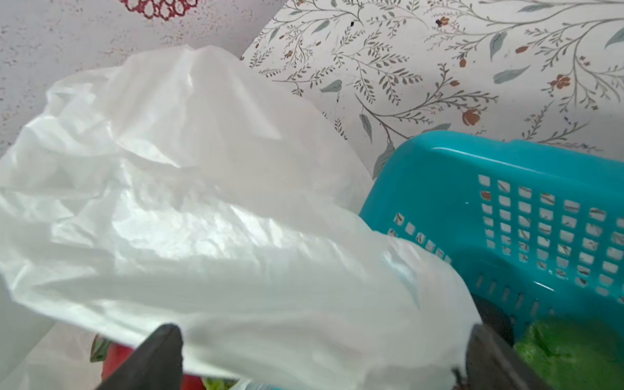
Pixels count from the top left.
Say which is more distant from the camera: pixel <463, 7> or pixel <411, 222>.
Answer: Pixel <463, 7>.
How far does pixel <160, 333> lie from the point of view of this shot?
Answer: Approximately 9.4 centimetres.
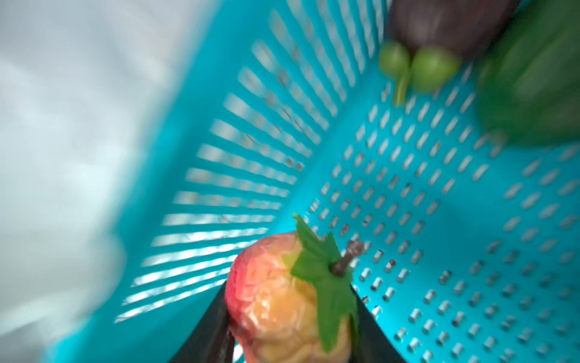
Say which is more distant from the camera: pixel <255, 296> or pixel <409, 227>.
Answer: Pixel <409, 227>.
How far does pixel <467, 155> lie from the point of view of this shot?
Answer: Approximately 12.5 centimetres.
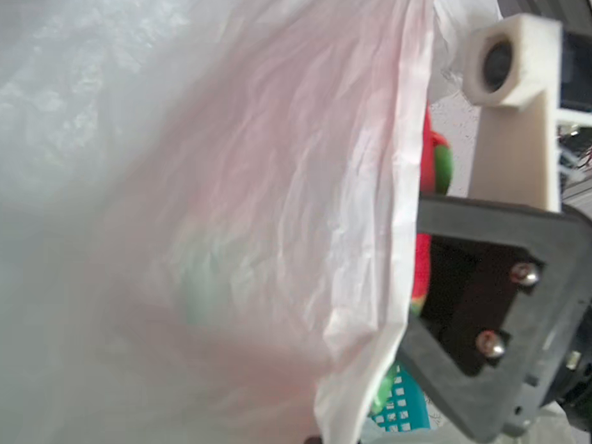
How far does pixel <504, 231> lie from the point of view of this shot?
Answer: Approximately 11.0 centimetres.
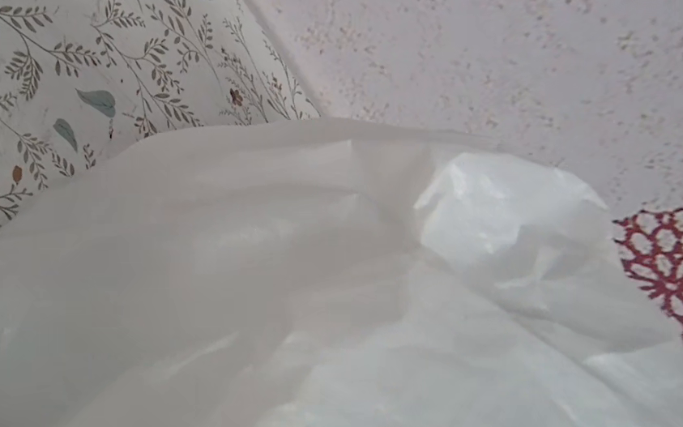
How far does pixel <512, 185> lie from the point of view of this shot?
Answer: Approximately 22.8 centimetres.
